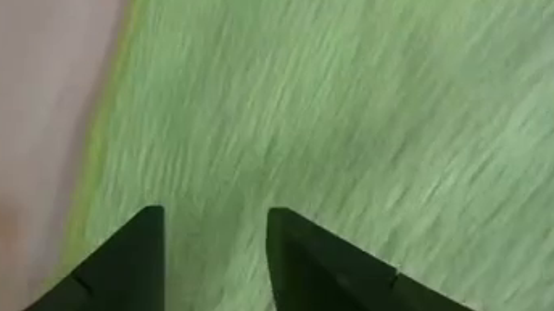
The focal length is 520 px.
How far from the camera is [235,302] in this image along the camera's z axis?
0.414 feet

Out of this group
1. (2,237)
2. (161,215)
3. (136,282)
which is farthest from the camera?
(2,237)

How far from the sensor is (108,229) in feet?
0.408

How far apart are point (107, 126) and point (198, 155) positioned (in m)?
0.025

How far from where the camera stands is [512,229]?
0.462 feet

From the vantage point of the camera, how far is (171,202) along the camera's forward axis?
0.420 feet

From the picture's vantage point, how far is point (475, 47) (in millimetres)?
149

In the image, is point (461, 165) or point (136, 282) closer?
point (136, 282)

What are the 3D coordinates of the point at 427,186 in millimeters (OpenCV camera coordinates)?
(37, 8, 140)

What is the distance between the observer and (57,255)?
122 millimetres

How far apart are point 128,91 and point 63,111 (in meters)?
0.018

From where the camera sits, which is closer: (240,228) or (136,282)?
(136,282)

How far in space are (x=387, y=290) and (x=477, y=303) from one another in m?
0.072

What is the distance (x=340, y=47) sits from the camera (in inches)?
5.64

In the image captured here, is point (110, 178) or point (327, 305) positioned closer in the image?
point (327, 305)

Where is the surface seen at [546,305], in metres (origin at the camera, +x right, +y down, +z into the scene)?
(0.063, 0.036, 0.139)

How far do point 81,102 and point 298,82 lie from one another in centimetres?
5.7

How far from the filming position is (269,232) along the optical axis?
11.5 cm

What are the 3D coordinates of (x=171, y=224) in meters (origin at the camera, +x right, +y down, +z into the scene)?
(-0.026, 0.017, 0.127)

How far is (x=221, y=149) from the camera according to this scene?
0.436 ft

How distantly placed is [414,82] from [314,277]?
0.077m

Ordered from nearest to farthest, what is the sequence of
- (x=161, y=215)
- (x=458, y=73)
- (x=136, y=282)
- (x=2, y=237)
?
(x=136, y=282)
(x=161, y=215)
(x=2, y=237)
(x=458, y=73)
